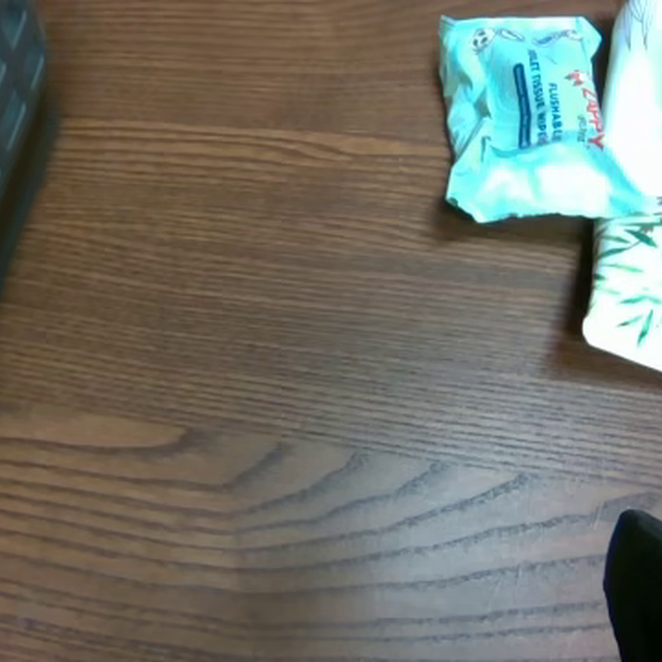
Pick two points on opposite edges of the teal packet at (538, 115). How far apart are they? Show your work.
Actual span ≈ 6.7 cm
Edges: (448, 120), (600, 113)
Apparent span = √((600 − 448)² + (120 − 113)²) = 152 px
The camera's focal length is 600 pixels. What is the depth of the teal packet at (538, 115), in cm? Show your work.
Depth = focal length × actual span ÷ apparent span = 600 × 6.7 ÷ 152 = 26.4 cm
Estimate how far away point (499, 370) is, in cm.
24.7
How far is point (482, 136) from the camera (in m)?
0.262
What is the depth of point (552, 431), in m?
0.235
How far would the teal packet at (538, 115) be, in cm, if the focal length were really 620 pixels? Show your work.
Depth = focal length × actual span ÷ apparent span = 620 × 6.7 ÷ 152 = 27.3 cm
